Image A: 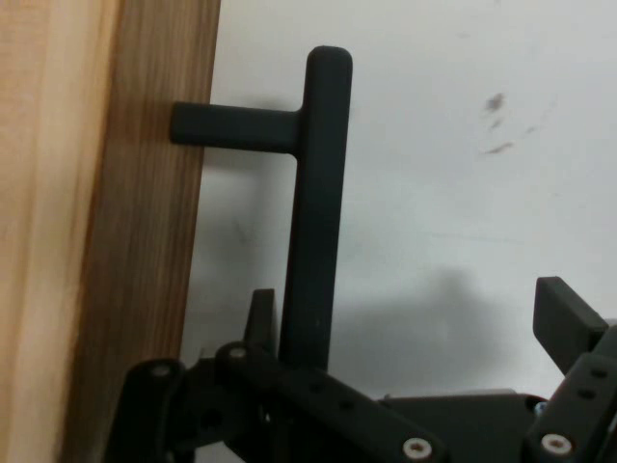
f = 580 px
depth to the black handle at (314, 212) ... 6.6 inches
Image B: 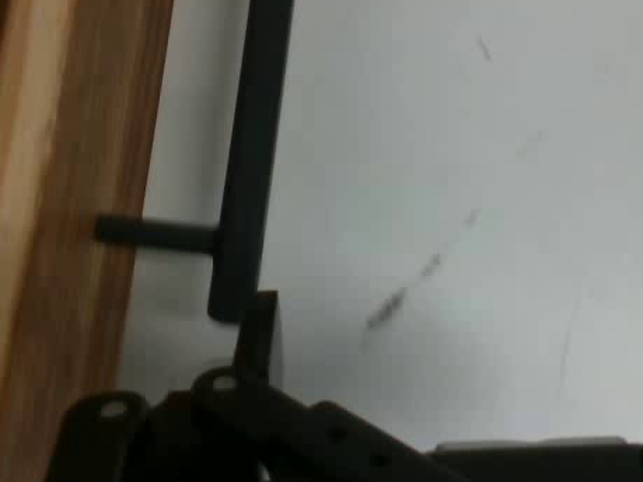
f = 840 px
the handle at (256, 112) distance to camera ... 10.7 inches
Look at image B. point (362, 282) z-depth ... 12.8 inches
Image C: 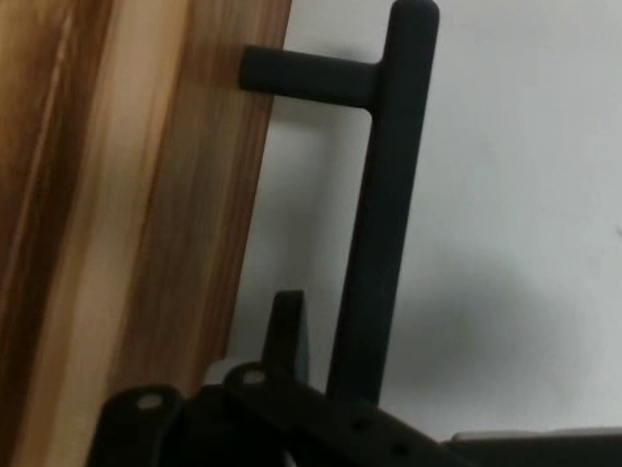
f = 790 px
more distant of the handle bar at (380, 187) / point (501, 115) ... point (501, 115)
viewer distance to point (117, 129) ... 6.0 inches
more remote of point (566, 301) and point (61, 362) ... point (566, 301)
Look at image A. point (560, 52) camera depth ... 9.7 inches
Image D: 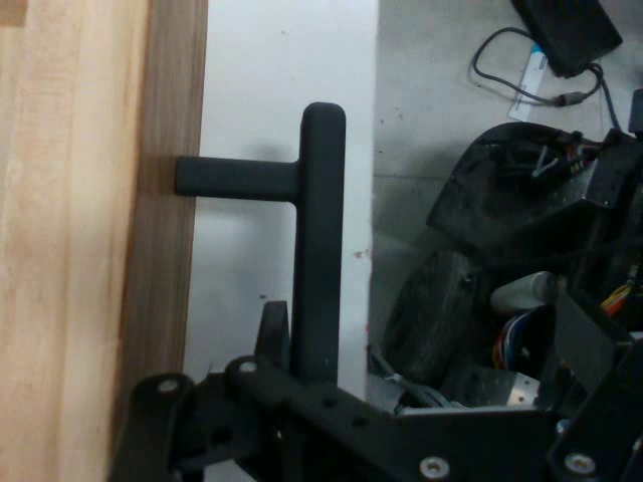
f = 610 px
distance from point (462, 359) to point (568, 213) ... 7.2 inches
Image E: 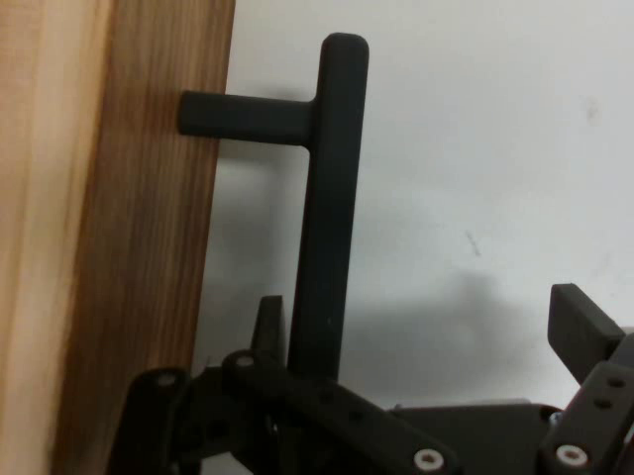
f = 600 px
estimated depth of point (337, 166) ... 6.6 inches
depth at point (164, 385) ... 4.9 inches
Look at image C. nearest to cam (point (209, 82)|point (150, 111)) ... point (150, 111)
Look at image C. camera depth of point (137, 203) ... 5.9 inches
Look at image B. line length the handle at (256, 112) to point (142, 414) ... 6.3 inches
